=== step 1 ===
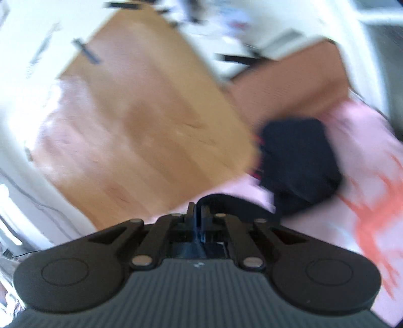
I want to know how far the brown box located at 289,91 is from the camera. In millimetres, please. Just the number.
338

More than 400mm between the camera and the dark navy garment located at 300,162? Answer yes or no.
No.

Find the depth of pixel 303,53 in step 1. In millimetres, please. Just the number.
286

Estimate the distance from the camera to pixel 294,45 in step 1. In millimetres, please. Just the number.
292

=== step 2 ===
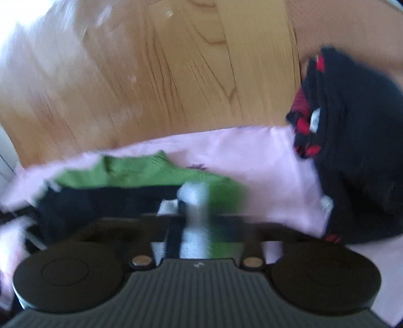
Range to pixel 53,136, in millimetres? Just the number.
324

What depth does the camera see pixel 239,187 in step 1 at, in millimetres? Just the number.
448

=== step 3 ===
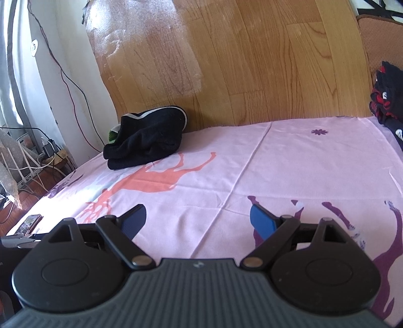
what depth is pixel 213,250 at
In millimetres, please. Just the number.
178

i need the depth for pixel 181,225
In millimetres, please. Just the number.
222

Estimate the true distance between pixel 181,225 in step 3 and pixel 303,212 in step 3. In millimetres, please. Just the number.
149

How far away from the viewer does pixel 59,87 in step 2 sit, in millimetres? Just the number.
233

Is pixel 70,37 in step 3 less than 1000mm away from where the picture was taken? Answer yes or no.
Yes.

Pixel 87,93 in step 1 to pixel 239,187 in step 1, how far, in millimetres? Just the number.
461

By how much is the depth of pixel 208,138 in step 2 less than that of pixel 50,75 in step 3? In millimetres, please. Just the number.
295

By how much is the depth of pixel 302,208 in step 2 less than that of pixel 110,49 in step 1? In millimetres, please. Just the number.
182

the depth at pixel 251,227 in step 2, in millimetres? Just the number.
75

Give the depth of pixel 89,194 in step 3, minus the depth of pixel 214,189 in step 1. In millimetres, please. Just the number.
-145

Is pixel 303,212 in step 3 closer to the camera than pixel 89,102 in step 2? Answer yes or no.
Yes.

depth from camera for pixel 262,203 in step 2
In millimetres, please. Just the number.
170

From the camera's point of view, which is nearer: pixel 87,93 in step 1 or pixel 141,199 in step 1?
pixel 87,93 in step 1

